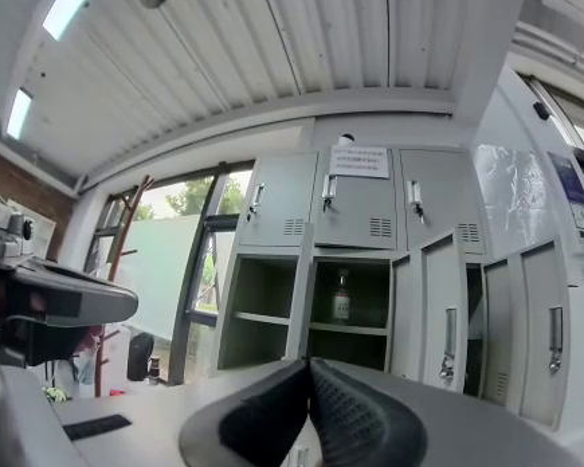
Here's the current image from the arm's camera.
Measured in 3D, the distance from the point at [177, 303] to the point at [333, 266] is 5.2 ft.
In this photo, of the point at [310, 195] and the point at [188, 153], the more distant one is the point at [188, 153].
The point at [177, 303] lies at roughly 5.4 ft from the camera.
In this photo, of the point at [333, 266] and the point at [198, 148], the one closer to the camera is the point at [333, 266].
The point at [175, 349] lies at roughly 4.9 ft from the camera.
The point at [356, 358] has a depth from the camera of 2.6 ft.
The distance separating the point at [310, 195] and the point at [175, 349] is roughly 5.7 ft.
